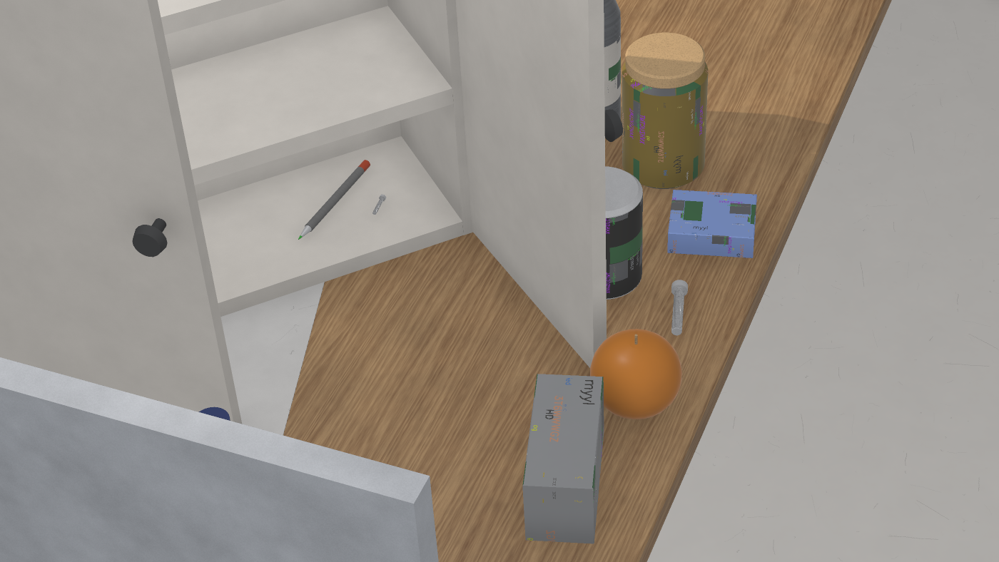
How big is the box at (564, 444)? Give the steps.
Real size ≈ 14.4 cm
Edge pixels: (556, 541), (570, 375)
Size in the image = √((570 − 556)² + (541 − 375)²) = 167 px
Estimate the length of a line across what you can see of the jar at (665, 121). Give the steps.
Real size ≈ 15.7 cm
Edge pixels: (665, 33), (665, 188)
Size in the image = 188 − 33 = 155 px
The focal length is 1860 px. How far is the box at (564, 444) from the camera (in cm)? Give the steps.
Depth = focal length × real size ÷ size in the image = 1860 × 14.4 ÷ 167 = 160.4 cm
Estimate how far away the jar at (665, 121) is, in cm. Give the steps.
Depth = focal length × real size ÷ size in the image = 1860 × 15.7 ÷ 155 = 188.4 cm
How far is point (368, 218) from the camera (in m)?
1.85
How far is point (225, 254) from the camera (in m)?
1.82
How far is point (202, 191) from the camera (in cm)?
187.7
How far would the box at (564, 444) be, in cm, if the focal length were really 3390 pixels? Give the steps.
Depth = focal length × real size ÷ size in the image = 3390 × 14.4 ÷ 167 = 292.3 cm
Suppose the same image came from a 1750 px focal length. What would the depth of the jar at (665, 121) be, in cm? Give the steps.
Depth = focal length × real size ÷ size in the image = 1750 × 15.7 ÷ 155 = 177.3 cm
